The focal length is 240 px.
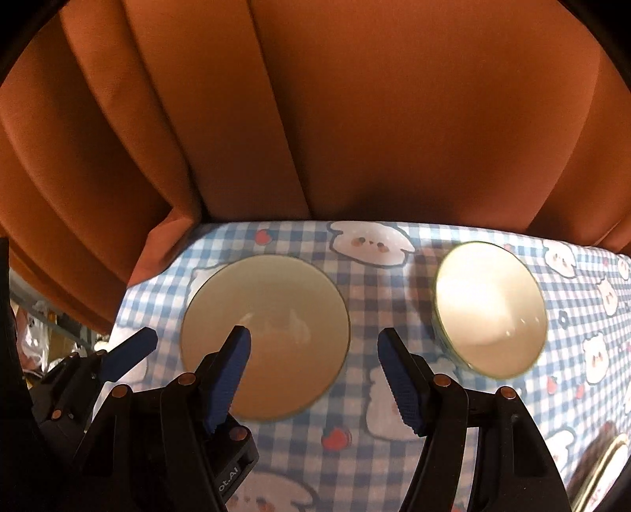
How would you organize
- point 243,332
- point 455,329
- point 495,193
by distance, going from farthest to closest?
point 495,193 > point 455,329 > point 243,332

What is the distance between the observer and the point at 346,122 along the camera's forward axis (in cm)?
18.9

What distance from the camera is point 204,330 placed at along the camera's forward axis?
17.5 centimetres

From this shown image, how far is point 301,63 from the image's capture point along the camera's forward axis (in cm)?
13.9

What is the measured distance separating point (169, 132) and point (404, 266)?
0.280 m

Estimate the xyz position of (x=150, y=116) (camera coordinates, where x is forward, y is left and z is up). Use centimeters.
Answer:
(14.1, 13.9, 13.1)

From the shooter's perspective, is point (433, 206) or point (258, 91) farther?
point (433, 206)

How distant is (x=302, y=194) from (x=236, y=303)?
148 mm

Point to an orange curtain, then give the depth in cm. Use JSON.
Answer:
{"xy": [335, 117], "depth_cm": 18.6}

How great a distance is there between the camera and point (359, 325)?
0.230m

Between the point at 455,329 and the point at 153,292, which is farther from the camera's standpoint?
the point at 153,292

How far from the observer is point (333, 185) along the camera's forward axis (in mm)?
262

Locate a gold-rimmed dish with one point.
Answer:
(603, 468)

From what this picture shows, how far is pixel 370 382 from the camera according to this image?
19.9 centimetres

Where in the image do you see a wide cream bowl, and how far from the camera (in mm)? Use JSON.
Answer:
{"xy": [272, 310], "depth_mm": 205}

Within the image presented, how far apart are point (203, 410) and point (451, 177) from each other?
0.293 metres

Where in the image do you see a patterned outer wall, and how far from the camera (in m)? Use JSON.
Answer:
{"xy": [489, 307], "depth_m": 0.196}

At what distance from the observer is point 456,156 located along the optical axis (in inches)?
7.97

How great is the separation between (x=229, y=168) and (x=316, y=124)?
0.316ft

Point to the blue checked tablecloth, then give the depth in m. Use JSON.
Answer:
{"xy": [378, 307], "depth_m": 0.238}

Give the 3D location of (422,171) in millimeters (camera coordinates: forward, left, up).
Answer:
(229, -117, 107)

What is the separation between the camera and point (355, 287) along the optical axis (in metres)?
0.253
